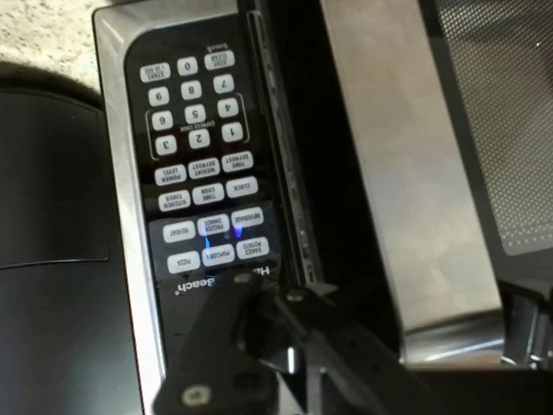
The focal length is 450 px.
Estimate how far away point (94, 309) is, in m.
0.350
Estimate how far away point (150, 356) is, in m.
0.236
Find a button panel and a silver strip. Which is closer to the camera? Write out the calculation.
Button panel: pixel (198, 160), depth: about 25.2 cm
Silver strip: pixel (413, 172), depth: about 14.3 cm
Depths: 14.3 < 25.2
Closer: silver strip
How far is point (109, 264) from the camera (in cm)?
36.9
